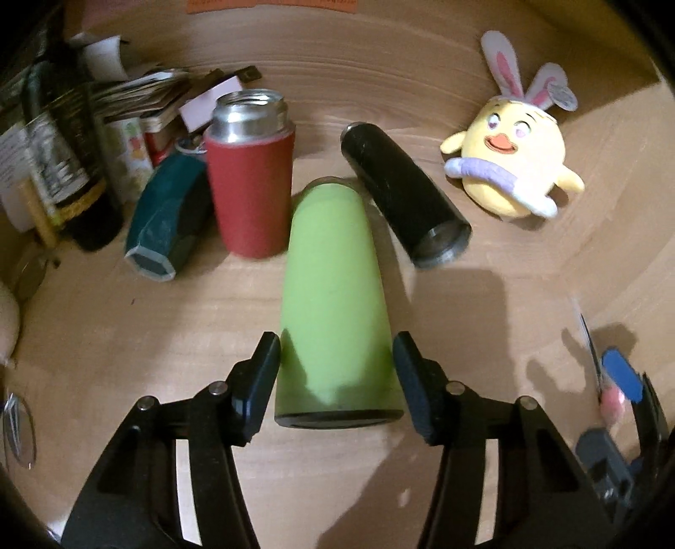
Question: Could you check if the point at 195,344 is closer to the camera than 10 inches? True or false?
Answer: True

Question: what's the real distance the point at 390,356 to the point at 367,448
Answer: Estimated: 3.1 inches.

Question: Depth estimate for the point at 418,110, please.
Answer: 12.6 inches or so.

